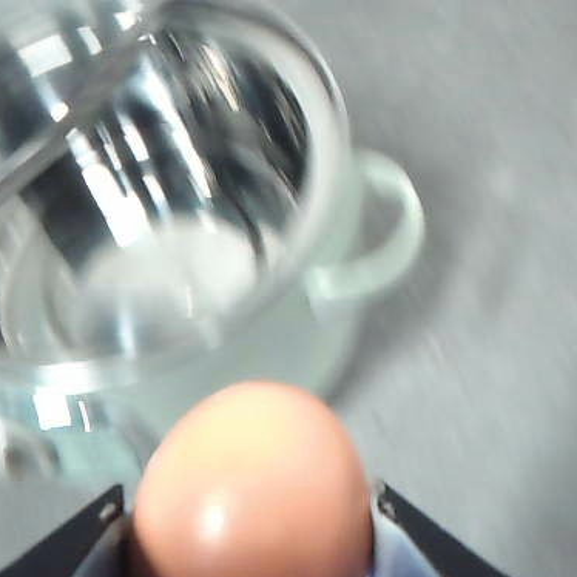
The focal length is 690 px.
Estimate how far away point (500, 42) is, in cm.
51.5
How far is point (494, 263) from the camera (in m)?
0.429
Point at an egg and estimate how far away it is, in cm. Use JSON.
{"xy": [252, 539], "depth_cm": 10.2}
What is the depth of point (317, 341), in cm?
33.3
